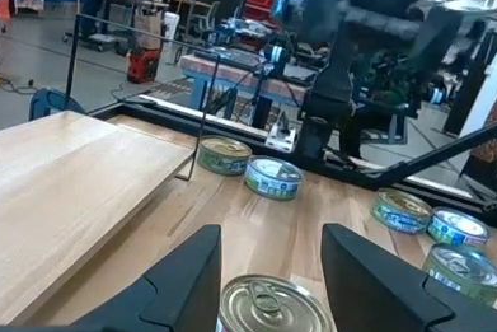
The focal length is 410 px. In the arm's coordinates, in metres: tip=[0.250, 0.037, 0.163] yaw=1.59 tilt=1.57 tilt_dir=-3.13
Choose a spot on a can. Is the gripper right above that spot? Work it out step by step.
Can: at (455, 265)
Spot straight below the gripper: below the picture
Gap right in the picture ≈ 0.281 m
Gap up in the picture ≈ 0.312 m
Picture right, in the arm's axes = (cos(yaw), sin(yaw)) = (cos(1.59), sin(1.59)) = (-0.019, 1.000)
Picture up, in the arm's axes = (-sin(yaw), cos(yaw)) = (-1.000, -0.019)
Move = gap right · picture right + gap up · picture up = 0.281 · (-0.019, 1.000) + 0.312 · (-1.000, -0.019) = (-0.317, 0.275) m
Target = tip + move = (0.250, 0.037) + (-0.317, 0.275) = (-0.067, 0.312) m
Distance to move = √((-0.317)² + 0.275²) = 0.420 m
Lined up (within 0.02 m)? 0.420 ≥ 0.02, so no
